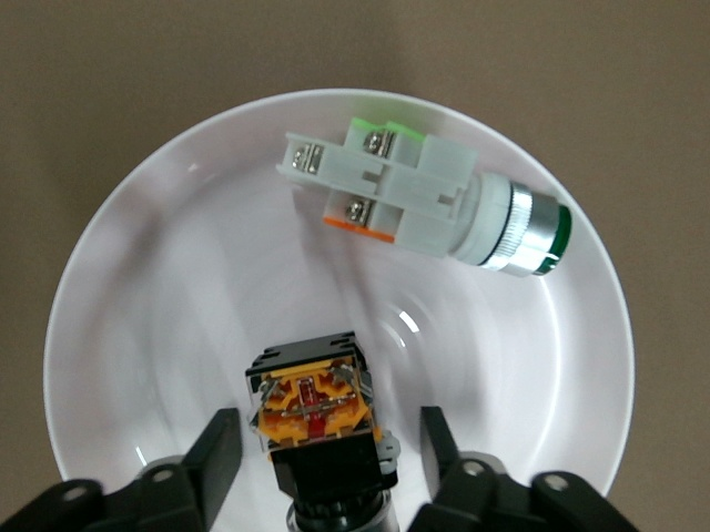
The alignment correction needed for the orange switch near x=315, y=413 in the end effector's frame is 0.2 cm left and 2.1 cm up.
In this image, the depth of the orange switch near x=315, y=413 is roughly 12.5 cm.
